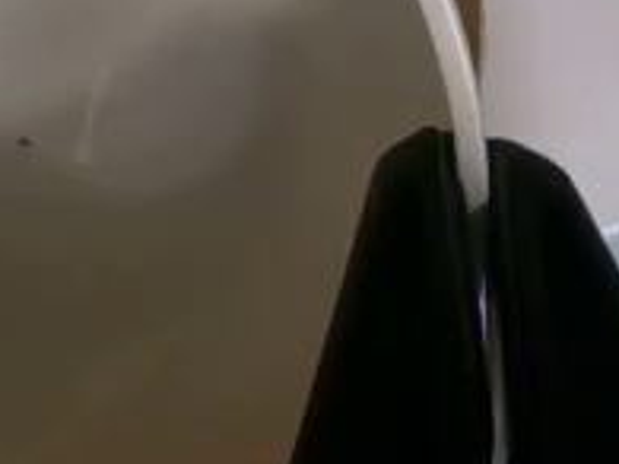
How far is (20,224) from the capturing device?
20.1 centimetres

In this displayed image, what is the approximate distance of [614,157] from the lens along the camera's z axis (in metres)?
0.20

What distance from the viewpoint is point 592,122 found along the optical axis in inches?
7.95

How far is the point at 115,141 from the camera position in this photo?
0.651 feet

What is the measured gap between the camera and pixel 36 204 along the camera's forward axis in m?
0.20

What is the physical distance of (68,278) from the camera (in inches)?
7.80

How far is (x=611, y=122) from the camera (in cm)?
20.1
